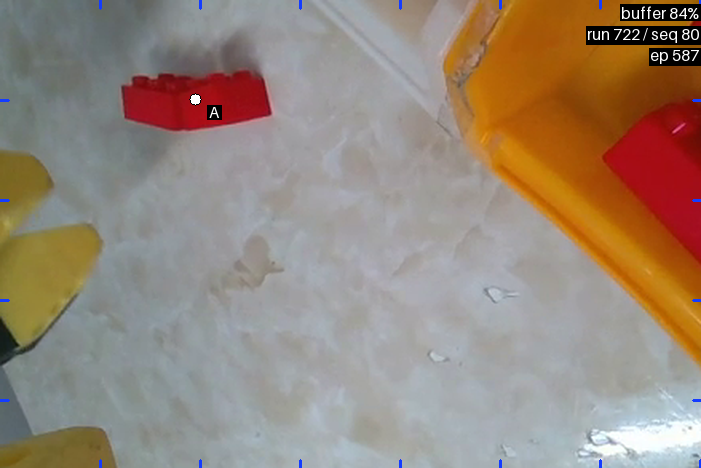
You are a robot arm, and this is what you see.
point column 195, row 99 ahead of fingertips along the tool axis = 23.7 centimeters
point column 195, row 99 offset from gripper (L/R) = 11.0 centimeters left
